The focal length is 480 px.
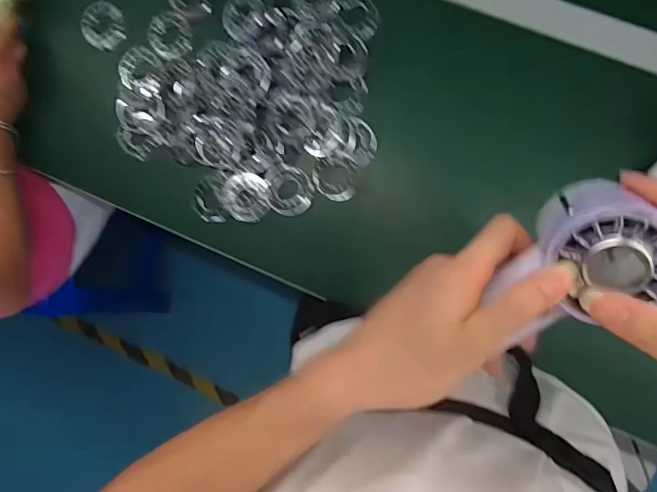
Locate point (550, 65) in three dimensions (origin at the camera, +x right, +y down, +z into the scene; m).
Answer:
(0.319, -0.260, 0.692)

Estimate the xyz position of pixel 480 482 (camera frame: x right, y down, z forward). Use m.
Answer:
(0.091, 0.142, 0.290)

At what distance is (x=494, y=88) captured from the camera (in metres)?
0.749

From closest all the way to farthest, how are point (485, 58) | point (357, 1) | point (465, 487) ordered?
point (465, 487)
point (357, 1)
point (485, 58)

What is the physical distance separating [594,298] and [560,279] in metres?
0.019

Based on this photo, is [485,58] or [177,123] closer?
[177,123]

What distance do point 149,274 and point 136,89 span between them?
2.815ft

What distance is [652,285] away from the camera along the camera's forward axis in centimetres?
23.6

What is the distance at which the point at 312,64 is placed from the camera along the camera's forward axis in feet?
1.916

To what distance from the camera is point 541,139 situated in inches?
29.44

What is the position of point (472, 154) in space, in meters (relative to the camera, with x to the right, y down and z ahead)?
(0.245, -0.156, 0.820)

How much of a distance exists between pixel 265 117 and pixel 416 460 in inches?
17.43

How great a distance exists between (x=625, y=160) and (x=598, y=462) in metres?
0.462

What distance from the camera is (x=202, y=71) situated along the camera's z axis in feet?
2.033

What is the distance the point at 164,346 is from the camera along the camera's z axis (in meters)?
1.440

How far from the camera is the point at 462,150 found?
0.826 metres

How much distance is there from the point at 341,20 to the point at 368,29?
0.035 m

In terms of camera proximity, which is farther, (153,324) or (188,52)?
(153,324)

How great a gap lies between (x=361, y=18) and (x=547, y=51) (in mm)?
285

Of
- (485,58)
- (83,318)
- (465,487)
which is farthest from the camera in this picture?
(83,318)

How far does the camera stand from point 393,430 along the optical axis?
0.335 metres

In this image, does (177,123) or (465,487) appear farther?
(177,123)

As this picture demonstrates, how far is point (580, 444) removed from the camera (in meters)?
0.386
